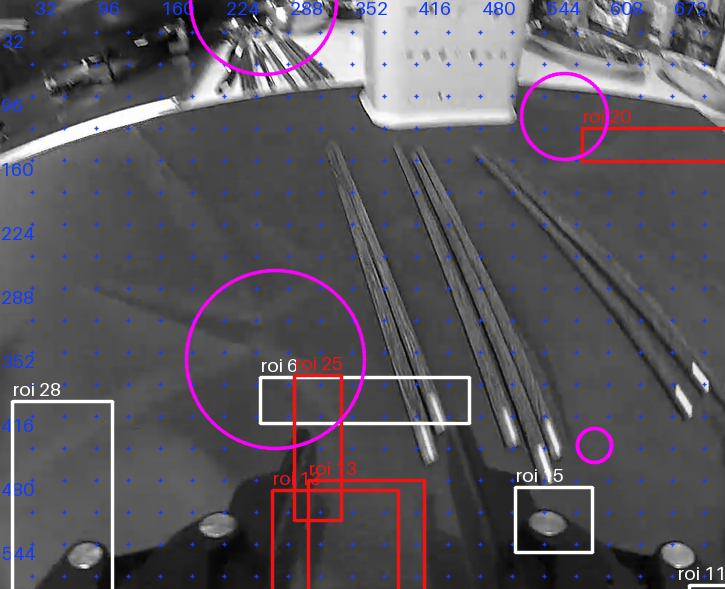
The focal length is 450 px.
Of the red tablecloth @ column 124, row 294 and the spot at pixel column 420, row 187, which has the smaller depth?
the red tablecloth @ column 124, row 294
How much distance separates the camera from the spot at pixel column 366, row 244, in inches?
around 10 inches
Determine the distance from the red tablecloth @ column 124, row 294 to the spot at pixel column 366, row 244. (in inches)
around 6 inches
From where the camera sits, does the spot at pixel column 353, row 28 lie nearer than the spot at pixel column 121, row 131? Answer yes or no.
no
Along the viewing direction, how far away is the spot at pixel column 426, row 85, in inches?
around 14 inches
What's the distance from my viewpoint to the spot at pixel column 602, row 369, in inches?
around 8 inches
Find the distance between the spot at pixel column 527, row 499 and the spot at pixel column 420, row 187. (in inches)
around 10 inches
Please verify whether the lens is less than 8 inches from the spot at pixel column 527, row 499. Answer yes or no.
yes
